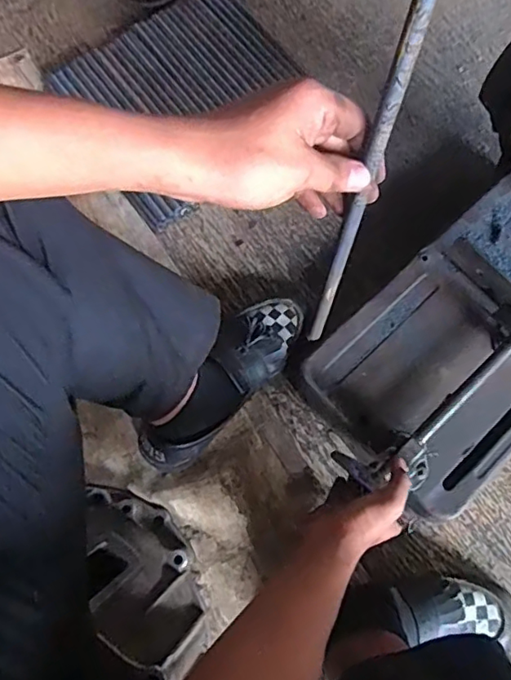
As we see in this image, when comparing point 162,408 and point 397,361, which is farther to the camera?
point 397,361

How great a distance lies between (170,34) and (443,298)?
23.83 inches

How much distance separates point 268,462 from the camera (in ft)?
2.285

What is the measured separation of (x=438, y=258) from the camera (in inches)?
27.07

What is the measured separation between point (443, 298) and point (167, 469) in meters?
0.409

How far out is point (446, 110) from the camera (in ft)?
2.676

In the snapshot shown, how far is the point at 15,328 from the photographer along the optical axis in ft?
1.145

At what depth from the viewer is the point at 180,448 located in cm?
64.7

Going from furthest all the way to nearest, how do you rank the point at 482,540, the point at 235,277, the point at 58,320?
1. the point at 235,277
2. the point at 482,540
3. the point at 58,320

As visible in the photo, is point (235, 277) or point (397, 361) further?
point (235, 277)

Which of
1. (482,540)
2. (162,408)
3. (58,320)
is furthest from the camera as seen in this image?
(482,540)

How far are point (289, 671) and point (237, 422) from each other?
1.262 feet

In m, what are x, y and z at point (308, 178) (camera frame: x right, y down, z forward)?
(0.030, -0.089, 0.302)

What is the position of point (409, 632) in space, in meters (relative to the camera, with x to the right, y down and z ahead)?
(0.156, 0.293, 0.550)

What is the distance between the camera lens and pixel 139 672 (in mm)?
506

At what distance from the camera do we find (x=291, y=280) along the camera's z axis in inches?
30.87

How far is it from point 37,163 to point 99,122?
0.114ft

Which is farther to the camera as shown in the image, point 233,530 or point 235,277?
point 235,277

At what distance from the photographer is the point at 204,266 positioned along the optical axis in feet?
2.600

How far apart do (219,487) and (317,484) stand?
121 millimetres

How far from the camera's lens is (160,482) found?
708 mm

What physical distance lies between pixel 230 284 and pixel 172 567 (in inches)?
14.39

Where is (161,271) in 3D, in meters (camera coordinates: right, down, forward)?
(-0.086, -0.066, 0.532)
